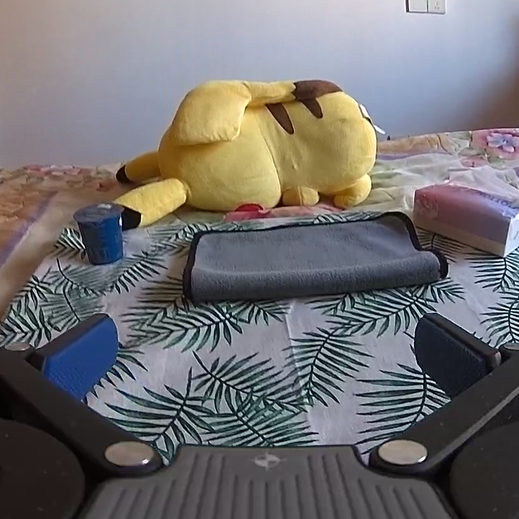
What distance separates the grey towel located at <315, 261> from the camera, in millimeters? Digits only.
543
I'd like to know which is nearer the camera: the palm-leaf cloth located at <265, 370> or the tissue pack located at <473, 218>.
palm-leaf cloth
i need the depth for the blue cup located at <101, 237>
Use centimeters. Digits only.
56.4
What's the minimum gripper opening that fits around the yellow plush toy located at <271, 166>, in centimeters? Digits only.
22.0
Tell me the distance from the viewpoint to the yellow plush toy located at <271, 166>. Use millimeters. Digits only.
778
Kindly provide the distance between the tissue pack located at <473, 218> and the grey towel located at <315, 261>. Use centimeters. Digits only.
22.1
